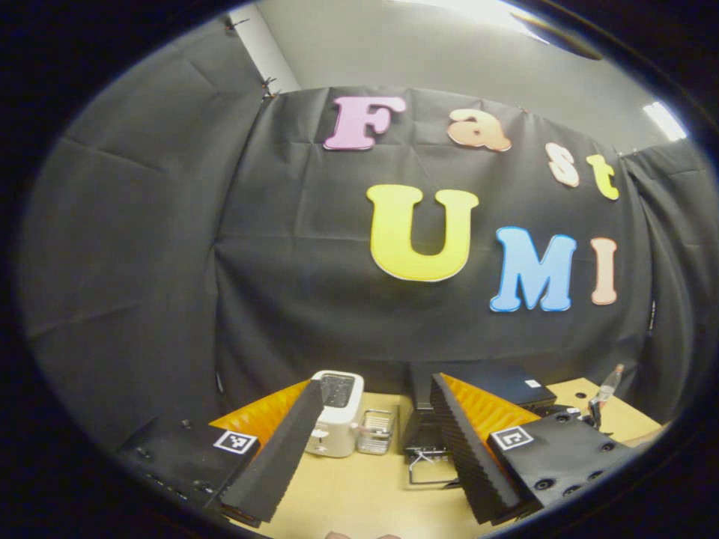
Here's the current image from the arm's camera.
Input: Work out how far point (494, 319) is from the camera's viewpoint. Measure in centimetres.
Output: The camera is 67.6 cm from point (494, 319).
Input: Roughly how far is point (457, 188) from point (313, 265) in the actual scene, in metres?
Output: Approximately 0.551 m.
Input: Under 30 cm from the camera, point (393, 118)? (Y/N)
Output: N
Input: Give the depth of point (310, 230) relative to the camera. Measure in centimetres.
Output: Its depth is about 73.5 cm.
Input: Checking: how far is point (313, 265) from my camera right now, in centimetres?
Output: 72.9 cm from the camera.
